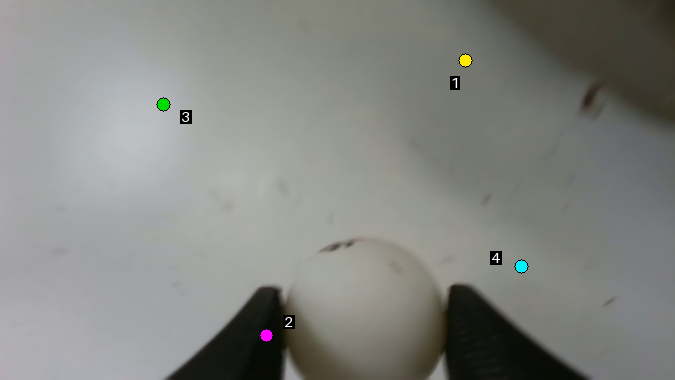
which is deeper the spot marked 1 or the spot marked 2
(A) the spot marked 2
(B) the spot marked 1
(B)
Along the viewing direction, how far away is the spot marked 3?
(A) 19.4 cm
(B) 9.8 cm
(A)
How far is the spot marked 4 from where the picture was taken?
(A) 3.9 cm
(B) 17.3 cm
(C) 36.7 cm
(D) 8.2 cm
(B)
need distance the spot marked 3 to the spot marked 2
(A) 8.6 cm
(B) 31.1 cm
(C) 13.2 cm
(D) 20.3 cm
(C)
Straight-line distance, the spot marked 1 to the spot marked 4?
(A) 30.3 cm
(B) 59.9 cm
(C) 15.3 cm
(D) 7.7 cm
(D)
